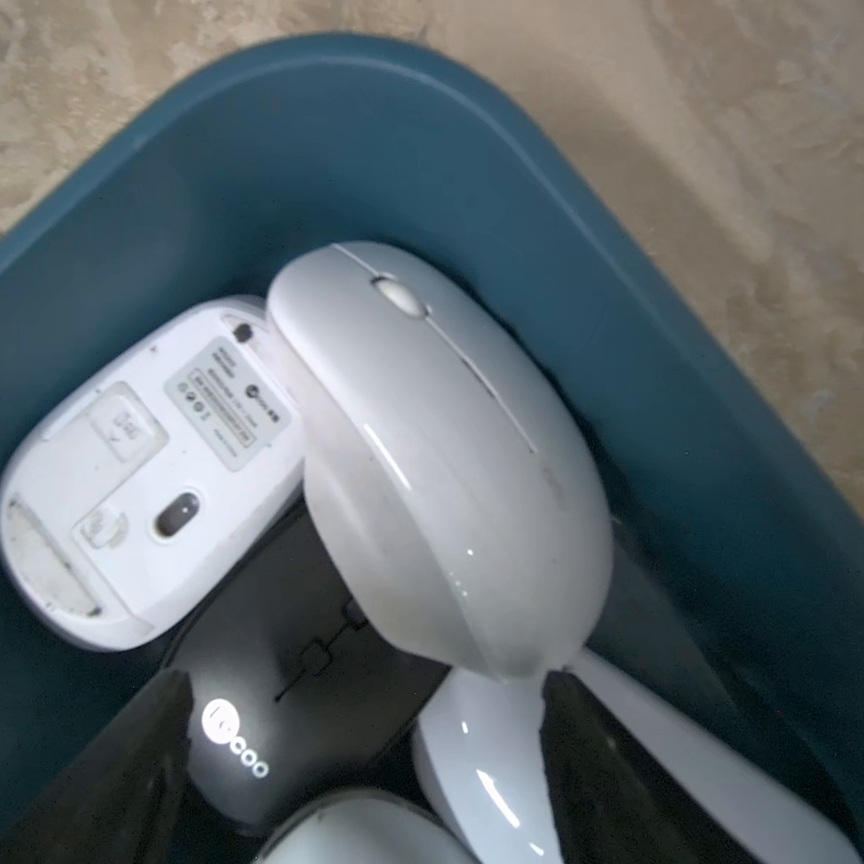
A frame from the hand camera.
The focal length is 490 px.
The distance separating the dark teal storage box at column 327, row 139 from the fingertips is 11.0 cm.
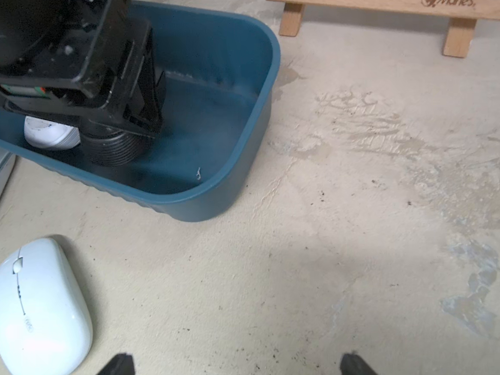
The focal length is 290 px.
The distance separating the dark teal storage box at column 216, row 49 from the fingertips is 25.1 cm.
